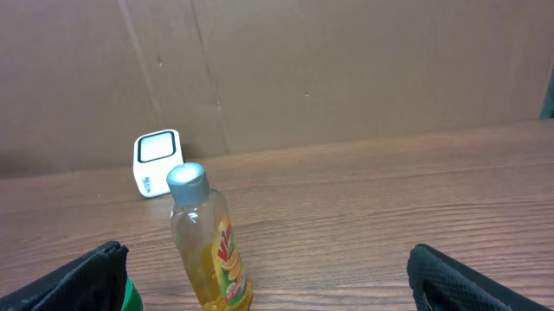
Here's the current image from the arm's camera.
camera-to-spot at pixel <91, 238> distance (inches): 17.2
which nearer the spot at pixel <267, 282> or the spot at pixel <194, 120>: spot at pixel <267, 282>
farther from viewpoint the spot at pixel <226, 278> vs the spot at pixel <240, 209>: spot at pixel <240, 209>
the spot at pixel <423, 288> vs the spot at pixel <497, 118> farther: spot at pixel <497, 118>
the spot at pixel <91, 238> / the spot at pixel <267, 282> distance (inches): 12.1
